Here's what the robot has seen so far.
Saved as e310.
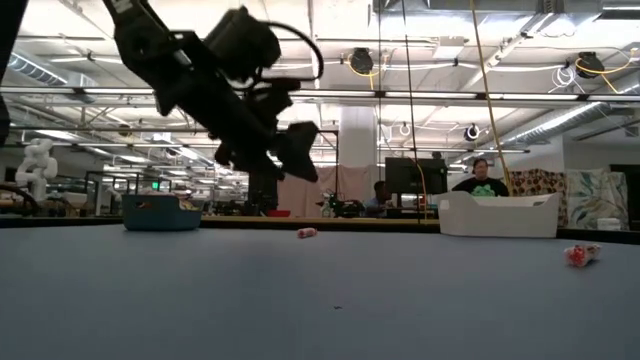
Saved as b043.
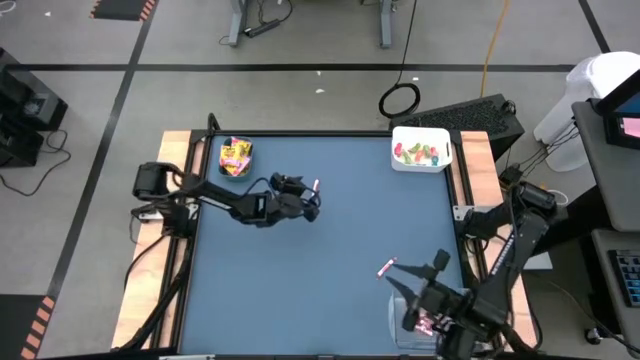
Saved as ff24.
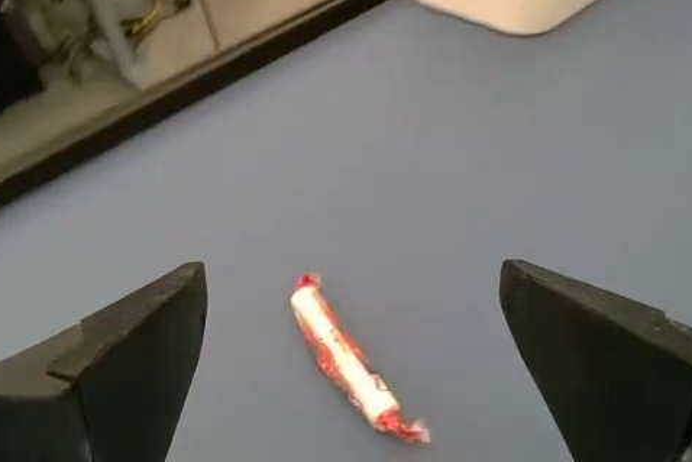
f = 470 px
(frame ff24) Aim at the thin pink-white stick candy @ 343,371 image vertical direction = down
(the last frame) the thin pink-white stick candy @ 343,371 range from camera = 17.7cm
